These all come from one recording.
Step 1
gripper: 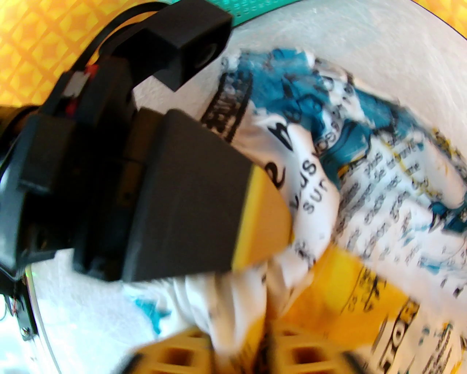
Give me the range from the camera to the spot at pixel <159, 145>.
Around 7 cm.
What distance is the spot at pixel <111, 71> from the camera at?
Around 6 cm.
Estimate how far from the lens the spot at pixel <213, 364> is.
Around 7 cm.
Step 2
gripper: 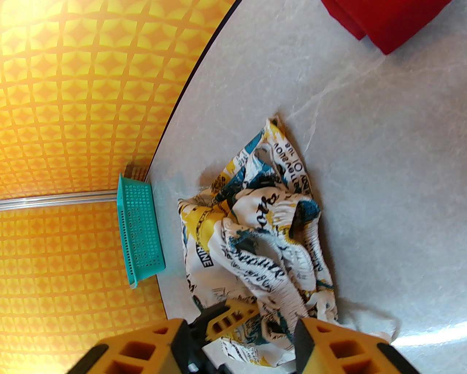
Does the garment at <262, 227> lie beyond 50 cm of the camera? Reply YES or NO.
NO.
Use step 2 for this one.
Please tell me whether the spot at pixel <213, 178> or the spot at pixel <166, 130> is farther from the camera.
The spot at pixel <166, 130>.
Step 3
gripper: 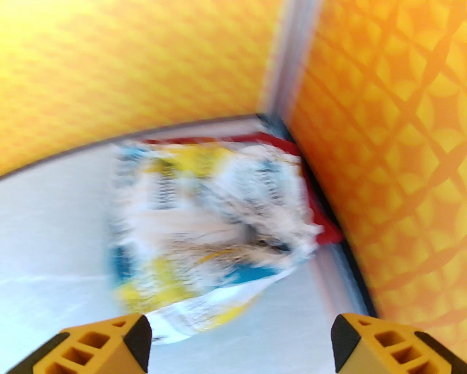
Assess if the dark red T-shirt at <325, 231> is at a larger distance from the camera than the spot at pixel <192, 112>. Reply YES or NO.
NO.
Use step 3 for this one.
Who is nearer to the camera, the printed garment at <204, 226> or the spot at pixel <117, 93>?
The printed garment at <204, 226>.
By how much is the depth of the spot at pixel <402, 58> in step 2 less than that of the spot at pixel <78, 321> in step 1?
6 cm.
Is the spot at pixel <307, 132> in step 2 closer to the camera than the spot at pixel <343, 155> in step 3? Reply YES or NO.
YES.
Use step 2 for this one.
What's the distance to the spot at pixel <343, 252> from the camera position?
Around 19 cm.
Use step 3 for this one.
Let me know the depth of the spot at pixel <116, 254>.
Around 25 cm.
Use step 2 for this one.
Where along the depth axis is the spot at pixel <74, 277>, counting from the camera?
Around 69 cm.
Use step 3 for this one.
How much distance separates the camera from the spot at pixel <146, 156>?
Around 30 cm.
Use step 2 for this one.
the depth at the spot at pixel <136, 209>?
Around 68 cm.
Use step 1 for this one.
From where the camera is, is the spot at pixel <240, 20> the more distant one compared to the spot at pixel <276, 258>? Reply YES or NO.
YES.
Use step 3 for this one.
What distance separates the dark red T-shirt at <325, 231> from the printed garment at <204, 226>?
Around 20 cm.
